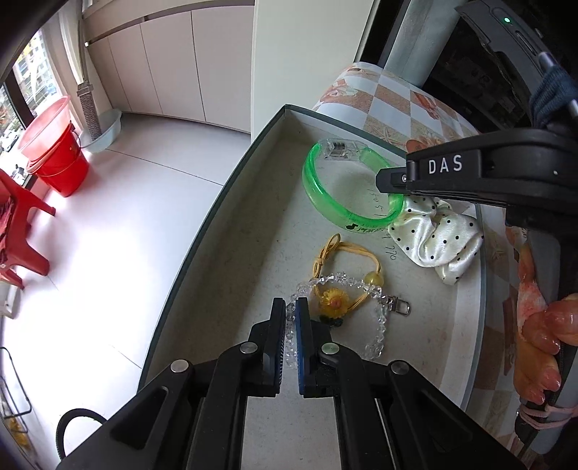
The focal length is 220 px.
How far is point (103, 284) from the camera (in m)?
0.62
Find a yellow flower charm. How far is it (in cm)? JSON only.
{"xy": [334, 302], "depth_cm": 13.1}
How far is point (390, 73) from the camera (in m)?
0.33
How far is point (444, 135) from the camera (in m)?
0.26
